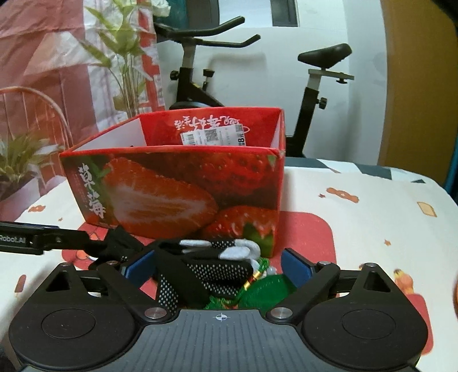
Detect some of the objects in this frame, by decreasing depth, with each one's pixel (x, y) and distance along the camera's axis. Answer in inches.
black exercise bike: [189, 95]; 35.8 in
green potted plant: [120, 34]; 20.3 in
red strawberry box: [208, 173]; 7.4 in
green ornament: [262, 294]; 5.4 in

